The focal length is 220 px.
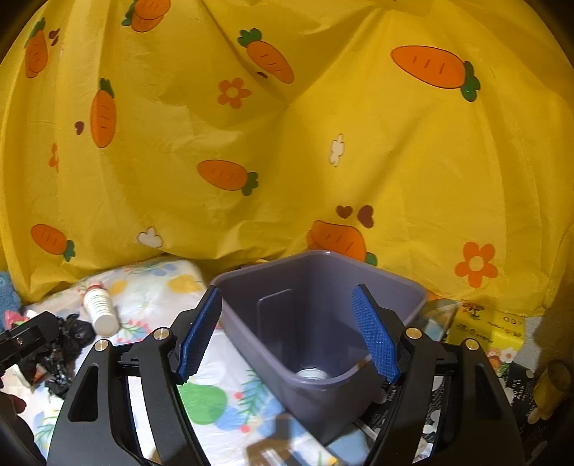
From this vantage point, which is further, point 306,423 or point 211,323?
point 306,423

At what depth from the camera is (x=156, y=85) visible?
403 mm

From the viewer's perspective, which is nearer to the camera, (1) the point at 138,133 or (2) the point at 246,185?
(1) the point at 138,133

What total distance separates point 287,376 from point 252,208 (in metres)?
0.52

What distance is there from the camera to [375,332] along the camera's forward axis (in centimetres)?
8.2

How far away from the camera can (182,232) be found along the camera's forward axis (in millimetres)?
516

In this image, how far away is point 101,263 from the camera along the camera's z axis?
43.4 cm

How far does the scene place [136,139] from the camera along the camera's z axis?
40.4 cm

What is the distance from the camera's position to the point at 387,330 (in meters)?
0.08

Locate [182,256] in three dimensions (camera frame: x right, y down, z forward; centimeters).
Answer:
(-26.4, 5.5, 52.4)

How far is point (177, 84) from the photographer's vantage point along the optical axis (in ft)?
1.35

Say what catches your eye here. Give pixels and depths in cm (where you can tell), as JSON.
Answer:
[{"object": "yellow box", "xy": [488, 326]}, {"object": "paper cup", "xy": [311, 375]}, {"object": "grey-purple bin", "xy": [323, 305], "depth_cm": 42.2}]

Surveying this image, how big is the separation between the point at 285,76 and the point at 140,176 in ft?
1.35

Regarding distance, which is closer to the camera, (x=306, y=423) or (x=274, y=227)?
(x=306, y=423)

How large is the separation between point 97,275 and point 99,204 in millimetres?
212

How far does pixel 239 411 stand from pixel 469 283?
396 millimetres

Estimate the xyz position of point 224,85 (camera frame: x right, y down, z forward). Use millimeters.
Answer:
(-146, -362, 434)

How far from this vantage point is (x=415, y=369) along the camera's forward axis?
0.05 m
